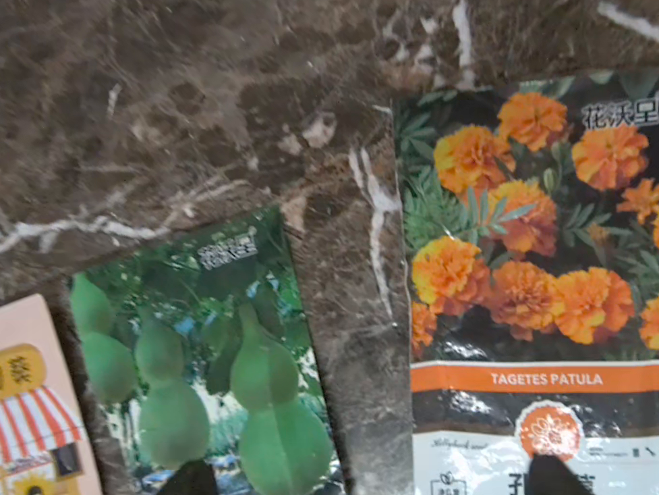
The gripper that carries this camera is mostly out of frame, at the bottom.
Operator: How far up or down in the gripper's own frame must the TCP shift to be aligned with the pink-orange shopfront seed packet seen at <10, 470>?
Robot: 12.3 centimetres down
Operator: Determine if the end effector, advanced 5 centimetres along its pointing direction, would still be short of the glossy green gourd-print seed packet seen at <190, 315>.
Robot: Yes
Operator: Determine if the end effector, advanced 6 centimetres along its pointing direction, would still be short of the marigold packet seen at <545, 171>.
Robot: Yes
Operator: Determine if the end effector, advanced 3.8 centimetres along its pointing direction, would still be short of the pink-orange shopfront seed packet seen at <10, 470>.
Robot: Yes
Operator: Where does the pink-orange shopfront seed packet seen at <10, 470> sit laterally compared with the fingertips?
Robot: 18.8 centimetres to the left
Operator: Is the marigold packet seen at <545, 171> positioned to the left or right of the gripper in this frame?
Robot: Right
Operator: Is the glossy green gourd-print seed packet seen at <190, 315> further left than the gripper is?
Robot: Yes
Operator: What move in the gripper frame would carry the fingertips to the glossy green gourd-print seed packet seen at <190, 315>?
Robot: 8.6 centimetres to the left; 4.3 centimetres down; 11.0 centimetres forward
